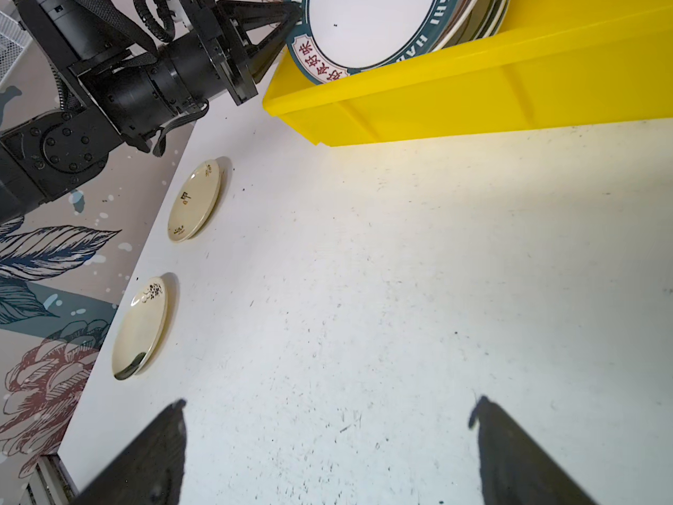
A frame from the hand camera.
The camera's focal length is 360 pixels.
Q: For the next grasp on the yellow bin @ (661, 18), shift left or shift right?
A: right
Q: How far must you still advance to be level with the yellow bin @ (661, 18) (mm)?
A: 121 mm
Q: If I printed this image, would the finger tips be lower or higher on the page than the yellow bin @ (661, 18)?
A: lower
